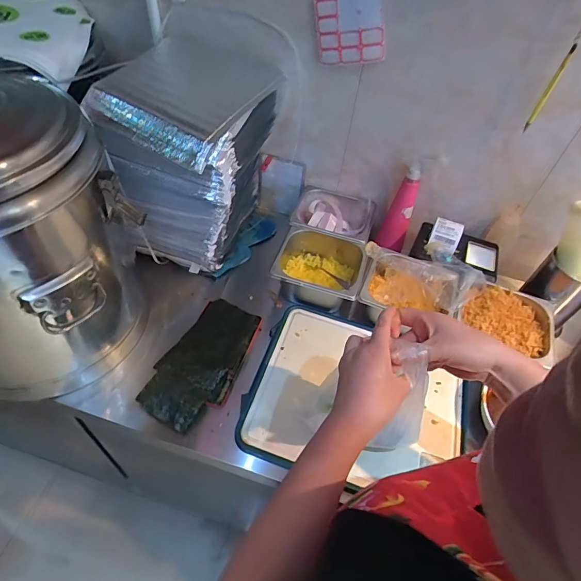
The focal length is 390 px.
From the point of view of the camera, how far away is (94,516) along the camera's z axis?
1.221 meters

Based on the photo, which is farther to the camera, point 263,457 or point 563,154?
point 563,154

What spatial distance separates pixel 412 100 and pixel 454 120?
0.326 ft

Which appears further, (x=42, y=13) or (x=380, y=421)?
(x=42, y=13)

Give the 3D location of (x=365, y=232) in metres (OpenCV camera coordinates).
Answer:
(0.163, -0.126, 0.860)

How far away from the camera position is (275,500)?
0.372m

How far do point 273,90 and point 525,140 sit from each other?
48.5cm

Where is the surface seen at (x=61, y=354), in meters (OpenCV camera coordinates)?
(-0.373, 0.104, 0.638)

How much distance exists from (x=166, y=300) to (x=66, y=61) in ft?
1.468

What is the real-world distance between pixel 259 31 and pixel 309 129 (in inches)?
8.22

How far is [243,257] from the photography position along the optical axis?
34.71 inches

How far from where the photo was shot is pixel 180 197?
70.3 cm

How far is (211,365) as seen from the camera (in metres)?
0.689

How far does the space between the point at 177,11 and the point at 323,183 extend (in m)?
0.451

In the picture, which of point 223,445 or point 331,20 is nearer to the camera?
point 223,445

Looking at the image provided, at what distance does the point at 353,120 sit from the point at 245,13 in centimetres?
28.4

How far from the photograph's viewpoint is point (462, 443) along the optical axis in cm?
66.4

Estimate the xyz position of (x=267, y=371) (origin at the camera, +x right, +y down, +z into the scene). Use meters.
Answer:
(-0.041, 0.143, 0.697)

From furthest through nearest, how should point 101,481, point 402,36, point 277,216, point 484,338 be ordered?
point 101,481
point 277,216
point 402,36
point 484,338

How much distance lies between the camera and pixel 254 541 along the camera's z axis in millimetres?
352

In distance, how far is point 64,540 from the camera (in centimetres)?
119.2

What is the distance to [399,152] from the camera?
0.840 m

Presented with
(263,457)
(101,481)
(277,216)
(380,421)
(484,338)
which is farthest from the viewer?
(101,481)
